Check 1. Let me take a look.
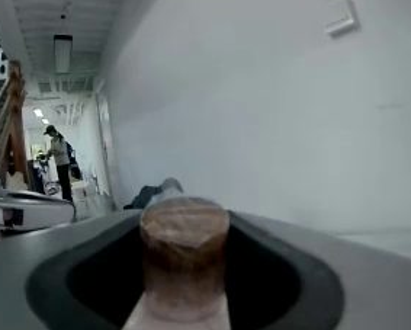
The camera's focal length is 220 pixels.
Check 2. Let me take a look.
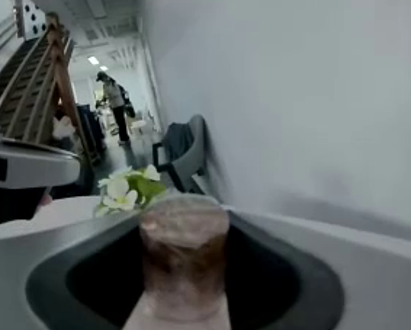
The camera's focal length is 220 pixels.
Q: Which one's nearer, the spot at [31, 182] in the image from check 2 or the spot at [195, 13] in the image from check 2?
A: spot at [31, 182] in the image from check 2
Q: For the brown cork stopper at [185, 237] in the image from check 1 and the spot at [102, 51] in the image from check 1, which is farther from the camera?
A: spot at [102, 51] in the image from check 1
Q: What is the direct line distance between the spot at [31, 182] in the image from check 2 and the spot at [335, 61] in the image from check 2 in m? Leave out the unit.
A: 0.47
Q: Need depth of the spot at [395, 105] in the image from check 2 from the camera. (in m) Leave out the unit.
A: 0.27
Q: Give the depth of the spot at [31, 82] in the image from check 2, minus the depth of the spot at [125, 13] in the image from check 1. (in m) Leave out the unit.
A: -0.29
